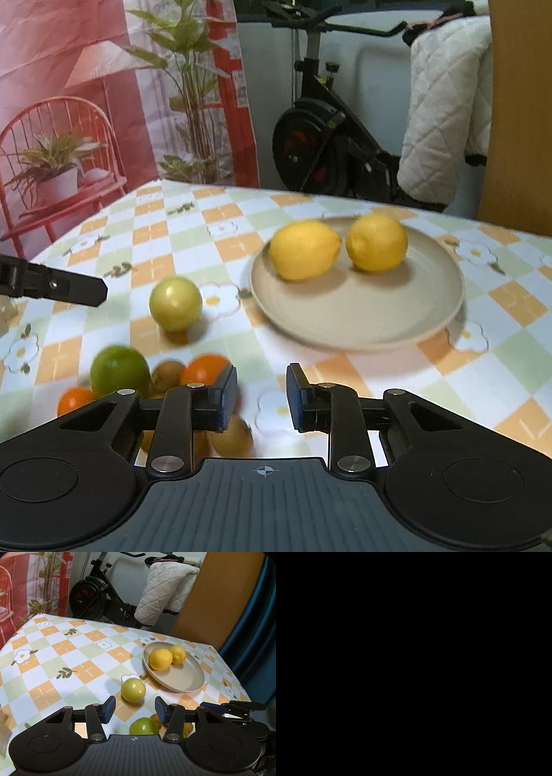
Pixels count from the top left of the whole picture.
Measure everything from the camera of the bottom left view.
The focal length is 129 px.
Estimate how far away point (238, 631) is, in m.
0.518
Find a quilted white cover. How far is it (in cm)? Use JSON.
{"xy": [164, 590], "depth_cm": 67.0}
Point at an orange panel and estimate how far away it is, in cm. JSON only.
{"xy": [215, 595], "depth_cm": 48.6}
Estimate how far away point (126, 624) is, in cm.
112.0
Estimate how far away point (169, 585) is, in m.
0.646
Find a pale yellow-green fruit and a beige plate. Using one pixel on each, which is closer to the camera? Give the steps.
Pale yellow-green fruit: at (133, 689), depth ~ 22.9 cm
Beige plate: at (183, 679), depth ~ 34.2 cm
Comparison: 22.9 < 34.2
Closer to the camera: pale yellow-green fruit
